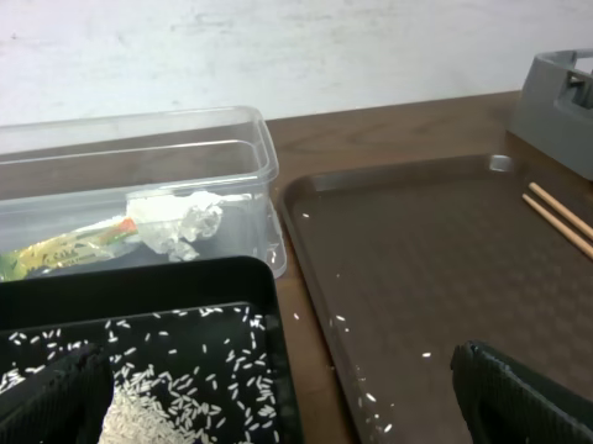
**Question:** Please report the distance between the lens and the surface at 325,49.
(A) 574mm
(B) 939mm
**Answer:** (A)

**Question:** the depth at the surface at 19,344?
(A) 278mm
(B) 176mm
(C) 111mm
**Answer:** (A)

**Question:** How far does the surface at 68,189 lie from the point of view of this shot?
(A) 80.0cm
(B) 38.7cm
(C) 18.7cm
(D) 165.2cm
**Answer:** (B)

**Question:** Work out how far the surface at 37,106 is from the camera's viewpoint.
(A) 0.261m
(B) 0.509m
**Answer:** (B)

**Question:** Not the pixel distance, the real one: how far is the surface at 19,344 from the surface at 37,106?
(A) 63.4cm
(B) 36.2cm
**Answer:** (B)

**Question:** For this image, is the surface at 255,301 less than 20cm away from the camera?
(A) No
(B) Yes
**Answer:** (A)

